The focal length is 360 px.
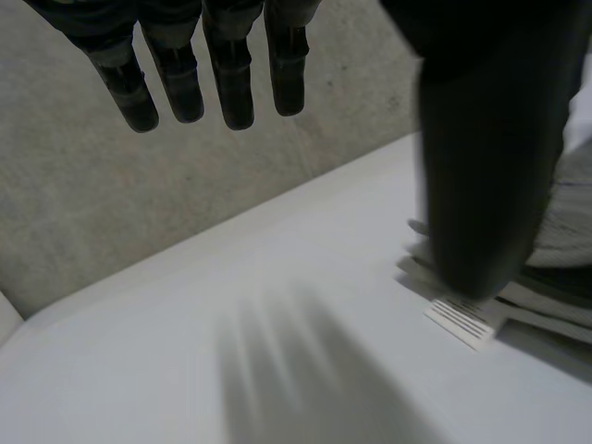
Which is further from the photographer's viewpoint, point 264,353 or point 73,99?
point 73,99

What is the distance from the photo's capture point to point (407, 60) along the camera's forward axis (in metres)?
0.705

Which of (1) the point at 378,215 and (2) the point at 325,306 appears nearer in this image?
(2) the point at 325,306

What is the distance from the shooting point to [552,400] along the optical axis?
18.3 cm

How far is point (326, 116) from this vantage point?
27.04 inches

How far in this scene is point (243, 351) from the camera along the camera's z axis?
1.040 ft

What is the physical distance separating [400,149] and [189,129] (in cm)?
38.0

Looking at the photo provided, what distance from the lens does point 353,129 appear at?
70.8cm

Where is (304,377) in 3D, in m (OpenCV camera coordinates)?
(0.006, 0.110, 0.260)

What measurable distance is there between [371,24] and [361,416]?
0.673 m

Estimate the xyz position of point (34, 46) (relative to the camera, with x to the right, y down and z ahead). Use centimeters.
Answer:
(-39.5, -26.9, 54.3)

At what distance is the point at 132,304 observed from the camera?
1.624ft

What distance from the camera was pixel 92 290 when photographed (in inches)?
24.02

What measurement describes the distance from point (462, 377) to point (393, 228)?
0.214m

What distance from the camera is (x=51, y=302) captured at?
632 millimetres

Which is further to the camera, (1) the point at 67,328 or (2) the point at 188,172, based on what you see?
(2) the point at 188,172

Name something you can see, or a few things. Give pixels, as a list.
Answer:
- small white label (461, 321)

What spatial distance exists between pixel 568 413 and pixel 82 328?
0.526 m
